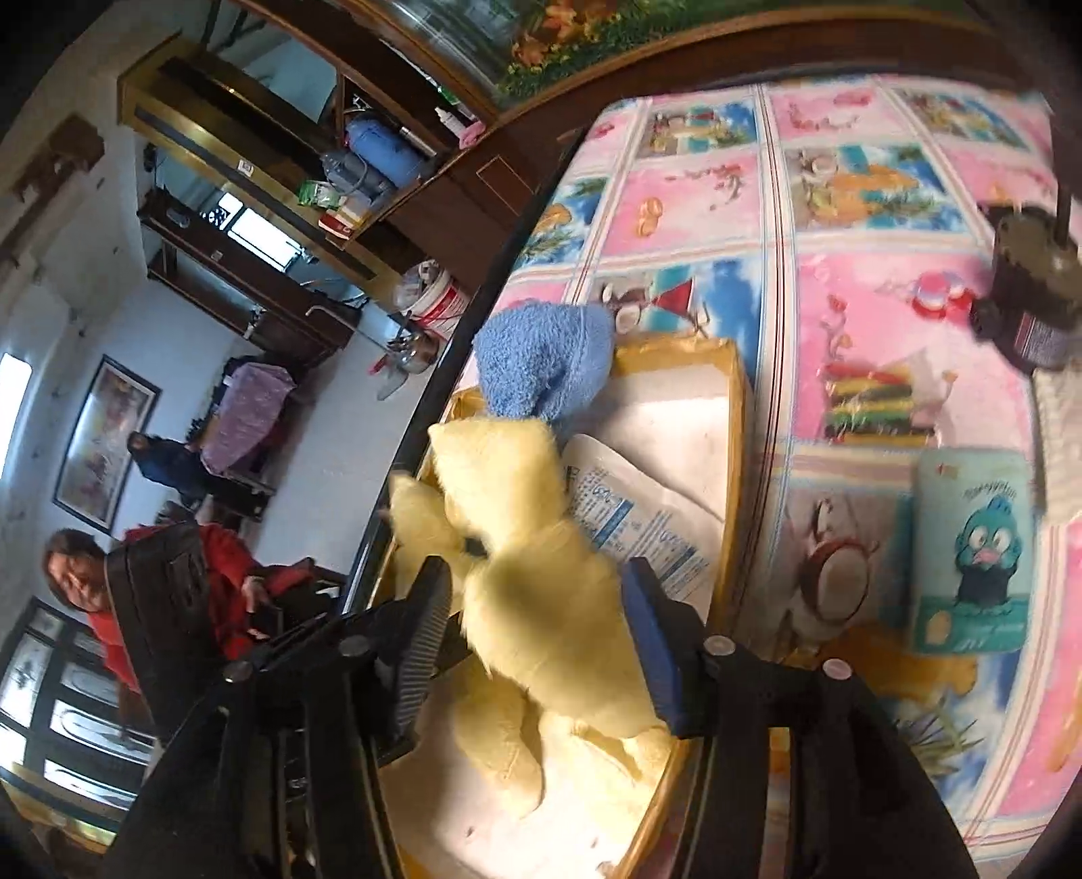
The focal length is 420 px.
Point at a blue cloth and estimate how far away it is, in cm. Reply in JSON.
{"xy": [542, 355], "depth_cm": 18.5}
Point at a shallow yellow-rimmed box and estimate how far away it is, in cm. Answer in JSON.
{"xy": [670, 407], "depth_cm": 20.3}
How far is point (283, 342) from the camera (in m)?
3.479
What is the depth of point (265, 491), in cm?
308.0
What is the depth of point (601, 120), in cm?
38.7
